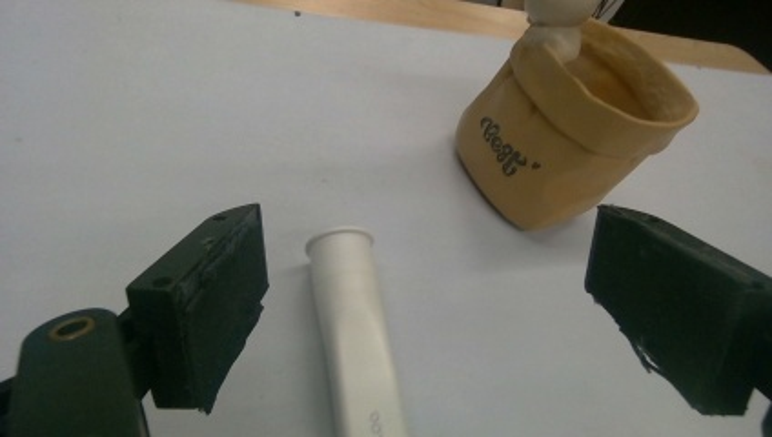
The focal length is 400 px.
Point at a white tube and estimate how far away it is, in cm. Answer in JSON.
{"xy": [352, 308], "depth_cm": 13.4}
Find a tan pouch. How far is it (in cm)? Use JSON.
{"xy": [547, 155], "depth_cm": 16.7}
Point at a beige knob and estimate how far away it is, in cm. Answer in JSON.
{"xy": [556, 22], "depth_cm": 15.3}
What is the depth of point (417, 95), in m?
0.25
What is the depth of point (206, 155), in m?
0.18
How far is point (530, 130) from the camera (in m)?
0.17
